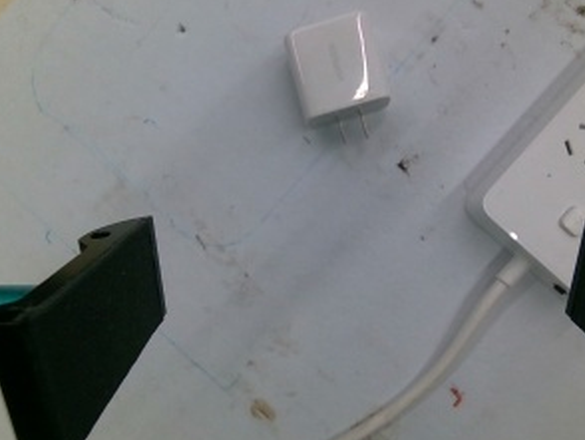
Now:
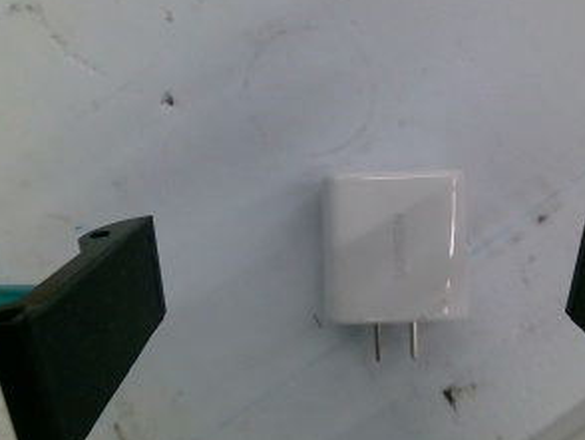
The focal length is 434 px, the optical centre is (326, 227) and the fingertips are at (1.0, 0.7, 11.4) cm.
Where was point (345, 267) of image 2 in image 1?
[307, 83]
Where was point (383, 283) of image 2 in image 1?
[331, 86]
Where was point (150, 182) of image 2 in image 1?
[183, 81]
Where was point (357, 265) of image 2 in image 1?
[313, 79]
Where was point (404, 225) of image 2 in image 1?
[336, 50]
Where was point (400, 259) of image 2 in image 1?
[339, 70]
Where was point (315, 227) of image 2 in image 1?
[288, 78]
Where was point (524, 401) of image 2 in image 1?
[452, 158]
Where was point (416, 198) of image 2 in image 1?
[338, 31]
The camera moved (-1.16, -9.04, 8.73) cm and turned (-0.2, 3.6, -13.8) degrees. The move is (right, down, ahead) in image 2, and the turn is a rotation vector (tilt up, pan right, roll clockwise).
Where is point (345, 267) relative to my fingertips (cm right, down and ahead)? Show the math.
In image 1: (307, 83)
Lens distortion: small
Corrected for the turn = (307, 83) rotated by (0.2, -3.6, 13.8) degrees = (315, 77)
Parallax in y = 77 - 267 = -190 px
Pixels from centre = 77 - 227 = -150 px
Depth = (focal length × move down - pixels from centre × move ahead) / parallax = (434 × (-9.04) - (-150) × 8.73) / (-190) = (-3923.36 - (-1309.5)) / (-190) = -2613.86 / (-190) = 13.8 cm
Right of the camera = (x - centre x) × depth / focal length = (345 - 326) × 13.8 / 434 = 0.6 cm
Down from the camera = (y - centre y) × depth / focal length = (267 - 227) × 13.8 / 434 = 1.3 cm
Offset = (right, down, depth) - fingertips = (0.6, 1.3, 13.8) - (1.0, 0.7, 11.4) = (-0.4, 0.6, 2.4) cm
Between the fingers? no
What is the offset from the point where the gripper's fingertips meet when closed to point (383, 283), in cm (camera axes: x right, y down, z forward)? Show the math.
In image 1: (331, 86)
Lens distortion: small
Corrected for the turn = (331, 86) rotated by (0.2, -3.6, 13.8) degrees = (338, 87)
Parallax in y = 87 - 283 = -196 px
Pixels from centre = 87 - 227 = -140 px
Depth = (focal length × move down - pixels from centre × move ahead) / parallax = (434 × (-9.04) - (-140) × 8.73) / (-196) = (-3923.36 - (-1222.2)) / (-196) = -2701.16 / (-196) = 13.8 cm
Right of the camera = (x - centre x) × depth / focal length = (383 - 326) × 13.8 / 434 = 1.8 cm
Down from the camera = (y - centre y) × depth / focal length = (283 - 227) × 13.8 / 434 = 1.8 cm
Offset = (right, down, depth) - fingertips = (1.8, 1.8, 13.8) - (1.0, 0.7, 11.4) = (0.8, 1.1, 2.4) cm
Between the fingers? no
